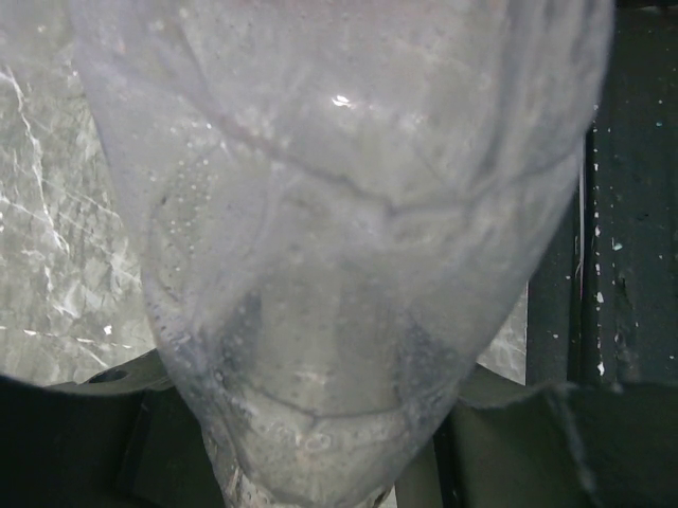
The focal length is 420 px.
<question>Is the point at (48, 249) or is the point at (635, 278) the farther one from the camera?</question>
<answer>point at (48, 249)</answer>
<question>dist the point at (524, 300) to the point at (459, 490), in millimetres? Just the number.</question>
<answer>195</answer>
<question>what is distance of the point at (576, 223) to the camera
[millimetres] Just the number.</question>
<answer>247</answer>
